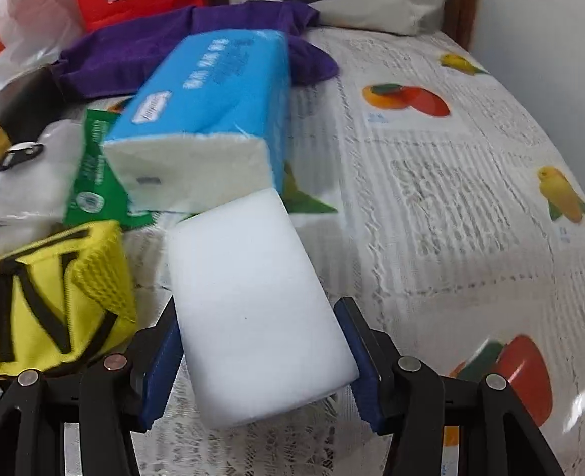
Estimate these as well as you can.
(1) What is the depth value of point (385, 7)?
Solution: 34.2 cm
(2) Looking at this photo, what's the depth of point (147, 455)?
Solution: 9.6 cm
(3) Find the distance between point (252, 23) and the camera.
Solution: 33.5 cm
